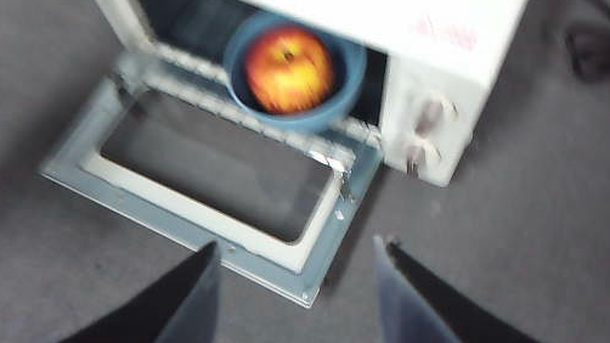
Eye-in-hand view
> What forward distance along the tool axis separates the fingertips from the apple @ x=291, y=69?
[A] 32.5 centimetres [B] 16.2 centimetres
[A]
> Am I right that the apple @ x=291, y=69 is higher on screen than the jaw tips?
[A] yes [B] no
[A]
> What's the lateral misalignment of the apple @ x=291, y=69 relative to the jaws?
left: 1.0 centimetres
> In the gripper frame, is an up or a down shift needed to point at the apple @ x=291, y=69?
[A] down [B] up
[A]
